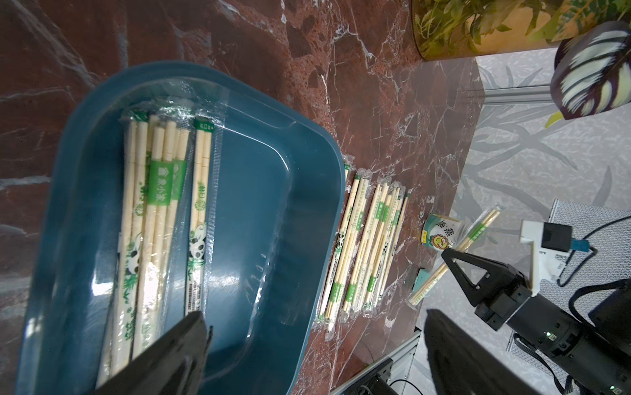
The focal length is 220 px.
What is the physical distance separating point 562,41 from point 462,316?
698mm

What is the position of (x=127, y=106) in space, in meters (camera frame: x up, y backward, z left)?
(0.051, -0.133, 0.113)

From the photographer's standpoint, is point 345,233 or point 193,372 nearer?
point 193,372

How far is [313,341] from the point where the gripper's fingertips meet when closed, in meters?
0.268

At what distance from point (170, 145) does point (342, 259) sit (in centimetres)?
25.1

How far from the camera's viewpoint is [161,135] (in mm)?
146

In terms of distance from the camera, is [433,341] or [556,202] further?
[556,202]

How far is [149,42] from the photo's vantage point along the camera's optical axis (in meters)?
0.134

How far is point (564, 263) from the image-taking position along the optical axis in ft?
0.901

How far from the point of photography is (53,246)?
0.085 meters

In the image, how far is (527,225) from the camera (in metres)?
0.295

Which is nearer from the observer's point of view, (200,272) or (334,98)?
(200,272)

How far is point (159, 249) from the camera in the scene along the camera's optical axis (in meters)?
0.161

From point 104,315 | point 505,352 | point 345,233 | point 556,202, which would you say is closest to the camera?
point 104,315

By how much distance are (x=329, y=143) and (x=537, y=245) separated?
12.70 inches

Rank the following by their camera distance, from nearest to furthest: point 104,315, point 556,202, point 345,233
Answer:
1. point 104,315
2. point 345,233
3. point 556,202

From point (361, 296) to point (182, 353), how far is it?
0.349m

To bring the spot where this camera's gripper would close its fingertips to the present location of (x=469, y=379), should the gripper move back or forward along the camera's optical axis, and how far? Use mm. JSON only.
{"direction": "back", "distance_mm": 30}

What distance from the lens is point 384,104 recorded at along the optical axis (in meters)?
0.311

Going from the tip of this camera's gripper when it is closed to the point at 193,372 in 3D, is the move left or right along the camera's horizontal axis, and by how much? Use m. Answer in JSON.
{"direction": "left", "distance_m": 0.047}

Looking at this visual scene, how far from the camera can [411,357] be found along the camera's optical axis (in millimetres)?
708

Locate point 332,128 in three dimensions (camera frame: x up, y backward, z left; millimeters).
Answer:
(73, -254, -21)

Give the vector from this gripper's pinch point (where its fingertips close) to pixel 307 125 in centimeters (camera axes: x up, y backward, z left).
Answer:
(9.5, -5.3, 0.5)

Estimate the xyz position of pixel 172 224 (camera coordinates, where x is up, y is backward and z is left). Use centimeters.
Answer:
(-1.9, -16.4, 10.5)

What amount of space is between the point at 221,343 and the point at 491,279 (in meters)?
0.358

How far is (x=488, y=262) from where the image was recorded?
0.319 m

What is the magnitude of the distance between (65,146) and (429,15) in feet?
1.291
